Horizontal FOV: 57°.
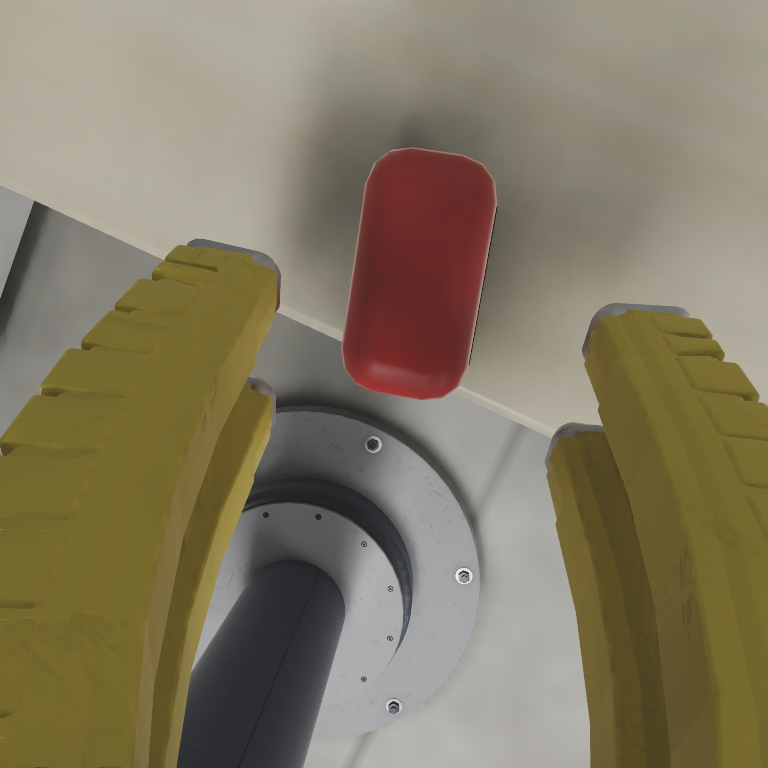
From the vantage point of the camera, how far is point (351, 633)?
100.3 cm

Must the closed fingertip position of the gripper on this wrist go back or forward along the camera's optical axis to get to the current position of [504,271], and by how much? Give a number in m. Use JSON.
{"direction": "forward", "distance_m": 0.081}

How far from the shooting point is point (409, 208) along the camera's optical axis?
161mm

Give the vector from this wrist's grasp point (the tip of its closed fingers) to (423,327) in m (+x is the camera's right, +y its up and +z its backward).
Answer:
(0.001, 0.012, -0.018)

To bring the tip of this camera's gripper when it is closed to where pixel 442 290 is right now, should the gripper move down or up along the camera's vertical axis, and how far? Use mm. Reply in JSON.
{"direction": "up", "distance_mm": 21}

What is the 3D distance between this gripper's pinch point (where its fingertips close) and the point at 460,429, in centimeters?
95.2

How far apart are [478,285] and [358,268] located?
0.03 meters

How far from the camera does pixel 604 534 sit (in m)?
0.13

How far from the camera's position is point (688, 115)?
216 millimetres

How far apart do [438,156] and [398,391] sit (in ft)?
0.18

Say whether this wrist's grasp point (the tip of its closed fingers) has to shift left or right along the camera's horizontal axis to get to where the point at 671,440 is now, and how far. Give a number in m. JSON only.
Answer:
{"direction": "right", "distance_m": 0.034}

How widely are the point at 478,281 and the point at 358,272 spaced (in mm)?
29

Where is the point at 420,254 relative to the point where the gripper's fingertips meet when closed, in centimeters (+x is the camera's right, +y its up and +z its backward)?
(0.0, 2.9, -1.6)

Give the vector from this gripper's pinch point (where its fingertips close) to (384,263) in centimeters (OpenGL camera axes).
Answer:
(-0.8, 2.7, -1.7)

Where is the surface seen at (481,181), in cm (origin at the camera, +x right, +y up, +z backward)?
(2.2, 4.6, -16.1)

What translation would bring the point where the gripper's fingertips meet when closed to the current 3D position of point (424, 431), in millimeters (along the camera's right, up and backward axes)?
(55, -74, -948)

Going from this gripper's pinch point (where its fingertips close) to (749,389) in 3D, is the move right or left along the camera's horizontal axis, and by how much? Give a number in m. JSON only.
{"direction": "right", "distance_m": 0.051}

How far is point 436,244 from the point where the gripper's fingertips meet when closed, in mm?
35

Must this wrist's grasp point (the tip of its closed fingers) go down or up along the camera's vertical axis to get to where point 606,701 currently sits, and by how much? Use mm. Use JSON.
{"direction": "down", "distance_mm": 48}

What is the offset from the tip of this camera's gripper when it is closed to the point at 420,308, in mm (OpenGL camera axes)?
(1, 17, -17)
